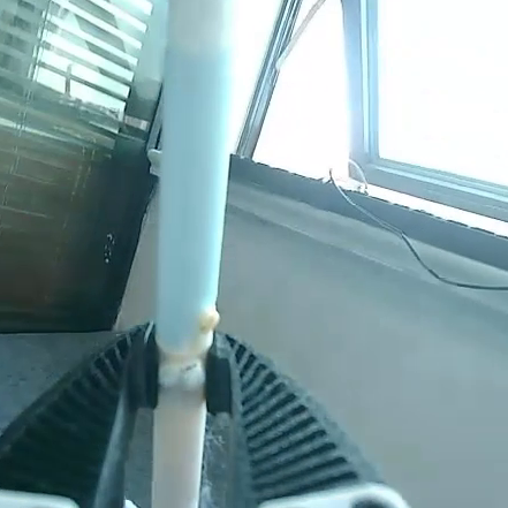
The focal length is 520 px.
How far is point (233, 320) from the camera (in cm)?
57.9
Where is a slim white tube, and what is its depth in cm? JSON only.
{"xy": [195, 137], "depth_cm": 9.9}
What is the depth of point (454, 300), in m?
0.40
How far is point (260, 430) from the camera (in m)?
0.09
